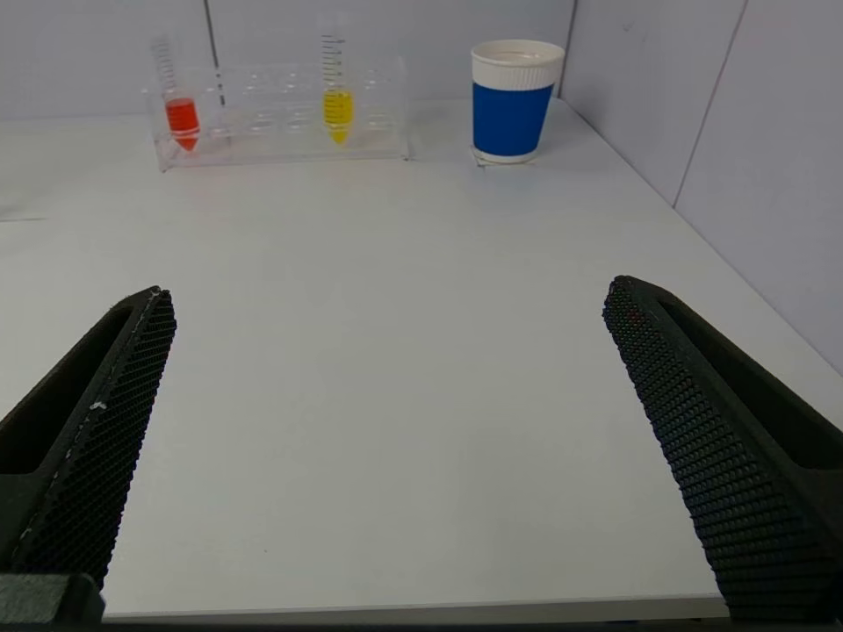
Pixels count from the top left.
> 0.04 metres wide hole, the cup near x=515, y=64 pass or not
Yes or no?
no
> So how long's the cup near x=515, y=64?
roughly 0.109 metres
